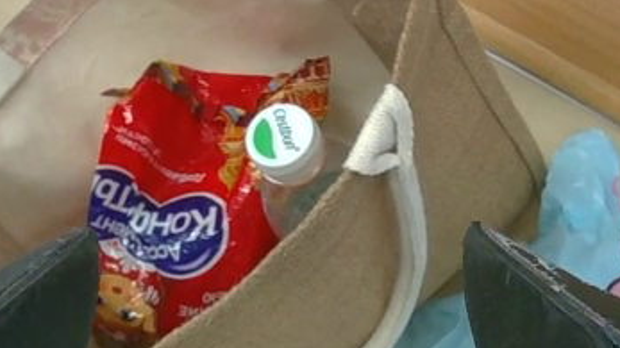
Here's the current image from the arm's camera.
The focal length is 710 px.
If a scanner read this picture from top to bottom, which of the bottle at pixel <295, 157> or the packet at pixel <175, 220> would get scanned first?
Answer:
The bottle
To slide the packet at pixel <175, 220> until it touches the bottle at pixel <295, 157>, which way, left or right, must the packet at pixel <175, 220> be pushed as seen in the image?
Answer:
Right
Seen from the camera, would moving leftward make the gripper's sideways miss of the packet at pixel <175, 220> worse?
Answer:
No
